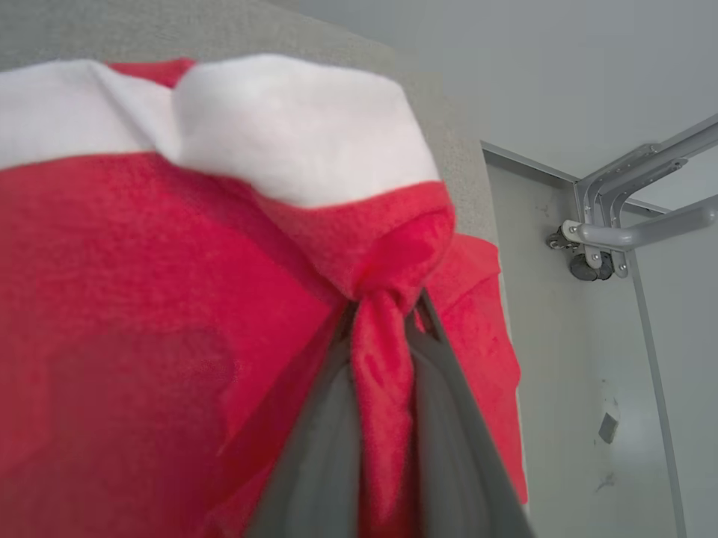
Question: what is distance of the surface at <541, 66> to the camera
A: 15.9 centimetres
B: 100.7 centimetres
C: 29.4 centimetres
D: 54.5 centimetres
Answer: D

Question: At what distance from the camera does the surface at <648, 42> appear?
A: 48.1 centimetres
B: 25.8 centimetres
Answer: A

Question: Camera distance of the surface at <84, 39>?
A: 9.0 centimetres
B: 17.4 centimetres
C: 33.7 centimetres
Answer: B

